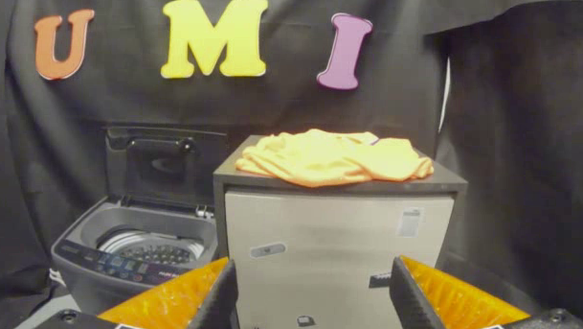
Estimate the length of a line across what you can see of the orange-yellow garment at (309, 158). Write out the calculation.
Physical size ≈ 29.6 cm
Endpoints: (240, 158), (427, 158)
Size in pixels = 427 − 240 = 187 px
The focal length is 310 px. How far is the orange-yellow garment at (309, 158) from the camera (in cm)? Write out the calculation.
Distance = focal length × physical size ÷ size in pixels = 310 × 29.6 ÷ 187 = 49.1 cm
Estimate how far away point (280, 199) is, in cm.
41.6
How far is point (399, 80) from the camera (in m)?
1.003
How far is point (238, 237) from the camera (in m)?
0.426
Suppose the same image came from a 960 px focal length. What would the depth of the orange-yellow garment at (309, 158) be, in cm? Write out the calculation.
Distance = focal length × physical size ÷ size in pixels = 960 × 29.6 ÷ 187 = 152.0 cm
